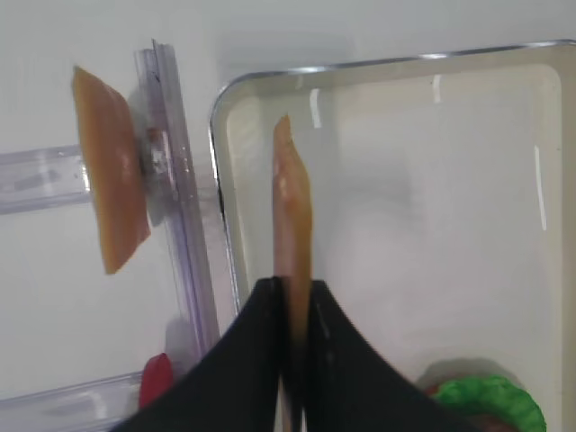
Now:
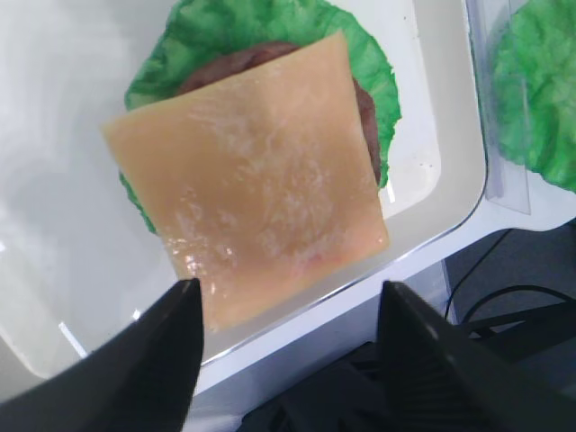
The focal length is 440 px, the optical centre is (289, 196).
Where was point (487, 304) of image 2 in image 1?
out of view
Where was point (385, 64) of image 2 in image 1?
[543, 422]
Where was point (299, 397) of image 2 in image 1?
out of view
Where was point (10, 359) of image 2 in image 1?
out of view
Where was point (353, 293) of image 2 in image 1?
out of view
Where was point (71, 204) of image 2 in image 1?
out of view
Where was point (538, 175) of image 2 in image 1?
out of view
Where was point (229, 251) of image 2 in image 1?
out of view
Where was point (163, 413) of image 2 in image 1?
on the gripper
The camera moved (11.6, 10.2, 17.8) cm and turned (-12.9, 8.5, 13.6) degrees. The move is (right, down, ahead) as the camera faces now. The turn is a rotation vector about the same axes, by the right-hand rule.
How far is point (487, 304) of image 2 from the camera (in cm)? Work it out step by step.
Match in image 1: out of view, so can't triangulate
Depth: about 62.8 cm
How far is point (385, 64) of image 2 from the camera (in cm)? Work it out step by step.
Match in image 1: (543, 422)
Lens distortion: small
Without the rotation = (543, 422) rotated by (12.9, -8.5, -13.6) degrees = (477, 249)
Shift in y = 249 - 64 = 185 px
Pixels from centre = 249 - 196 = 53 px
Depth = (focal length * move down - pixels from centre * move ahead) / shift = (440 * 10.2 - 53 * 17.8) / 185 = (4488 - 943.4) / 185 = 3544.6 / 185 = 19.2 cm
